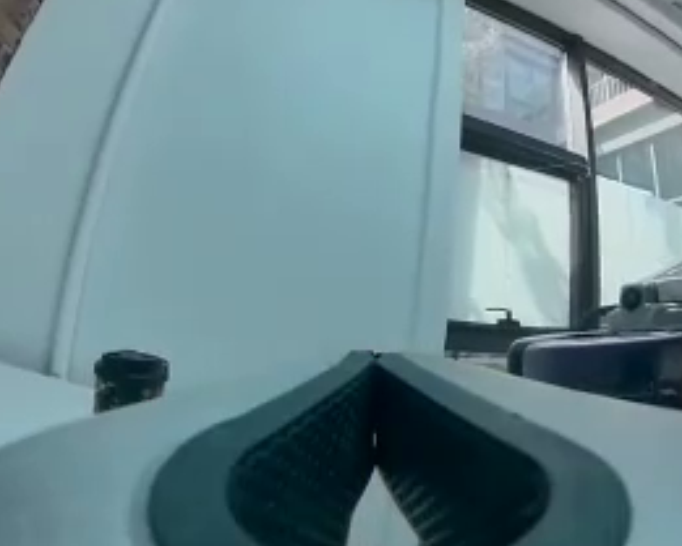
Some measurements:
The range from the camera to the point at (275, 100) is 101.7 cm.
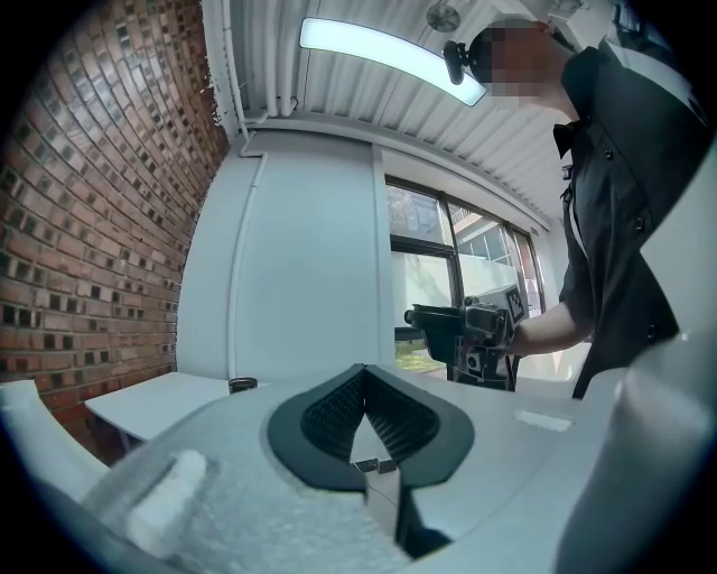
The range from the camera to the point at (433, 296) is 159.6 cm.
